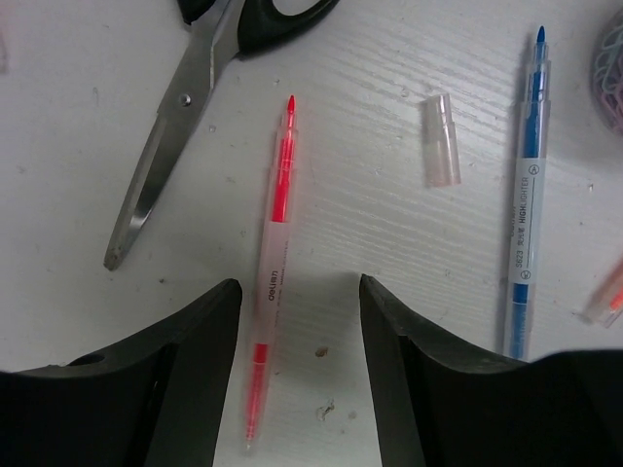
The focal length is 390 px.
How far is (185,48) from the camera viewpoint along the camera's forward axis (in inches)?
5.36

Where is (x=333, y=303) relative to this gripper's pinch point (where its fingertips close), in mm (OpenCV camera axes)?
(13, 8, 6)

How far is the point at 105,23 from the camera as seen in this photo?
0.134m

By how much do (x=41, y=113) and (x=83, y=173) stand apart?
1.00 inches

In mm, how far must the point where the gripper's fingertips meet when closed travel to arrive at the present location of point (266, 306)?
16

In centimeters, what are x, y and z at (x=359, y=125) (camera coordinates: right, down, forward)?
(1.7, -4.1, 14.3)

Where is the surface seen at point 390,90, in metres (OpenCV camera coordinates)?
(0.029, -0.054, 0.141)

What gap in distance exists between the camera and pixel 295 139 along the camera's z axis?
0.463 feet

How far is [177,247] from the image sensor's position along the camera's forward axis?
0.491 feet

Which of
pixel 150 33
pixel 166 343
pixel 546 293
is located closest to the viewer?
pixel 166 343

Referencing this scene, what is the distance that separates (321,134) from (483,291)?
0.297 ft

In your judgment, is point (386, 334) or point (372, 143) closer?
point (386, 334)

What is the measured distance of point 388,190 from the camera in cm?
14.8

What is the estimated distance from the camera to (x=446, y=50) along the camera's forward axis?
139mm

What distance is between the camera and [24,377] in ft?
0.137

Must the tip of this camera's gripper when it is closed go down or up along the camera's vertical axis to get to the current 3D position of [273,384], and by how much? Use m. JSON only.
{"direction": "down", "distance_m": 0.043}

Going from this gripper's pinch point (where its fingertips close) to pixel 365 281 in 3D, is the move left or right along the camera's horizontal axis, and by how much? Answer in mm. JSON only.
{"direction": "right", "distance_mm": 24}

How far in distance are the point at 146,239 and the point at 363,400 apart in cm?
11.1

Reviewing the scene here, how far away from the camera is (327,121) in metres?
0.142

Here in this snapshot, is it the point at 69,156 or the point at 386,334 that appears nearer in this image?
the point at 386,334

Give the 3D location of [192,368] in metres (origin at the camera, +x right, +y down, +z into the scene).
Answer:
(-0.028, 0.031, 0.089)

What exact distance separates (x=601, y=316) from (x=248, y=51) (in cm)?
17.5

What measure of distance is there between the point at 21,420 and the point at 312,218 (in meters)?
0.114

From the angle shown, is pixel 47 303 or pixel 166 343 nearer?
pixel 166 343

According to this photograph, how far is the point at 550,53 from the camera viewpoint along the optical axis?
0.461ft

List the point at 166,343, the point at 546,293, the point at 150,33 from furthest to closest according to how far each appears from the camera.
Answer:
the point at 546,293, the point at 150,33, the point at 166,343
